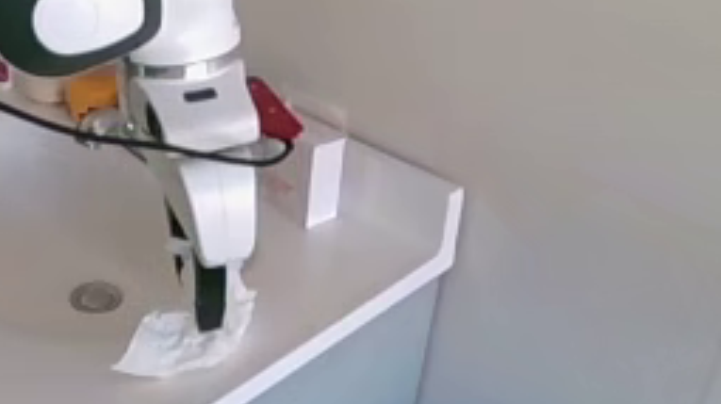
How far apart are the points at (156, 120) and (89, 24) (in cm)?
7.9
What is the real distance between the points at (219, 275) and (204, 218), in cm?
9.7
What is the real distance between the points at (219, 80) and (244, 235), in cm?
10.4
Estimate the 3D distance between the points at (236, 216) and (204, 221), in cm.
2.1
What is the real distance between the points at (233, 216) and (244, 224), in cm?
1.1
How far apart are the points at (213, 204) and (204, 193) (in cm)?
1.0
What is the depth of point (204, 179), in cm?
71.6
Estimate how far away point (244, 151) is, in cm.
72.4
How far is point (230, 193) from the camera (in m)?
0.723
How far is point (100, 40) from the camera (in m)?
0.677
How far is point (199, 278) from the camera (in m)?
0.812
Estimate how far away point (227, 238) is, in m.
0.736
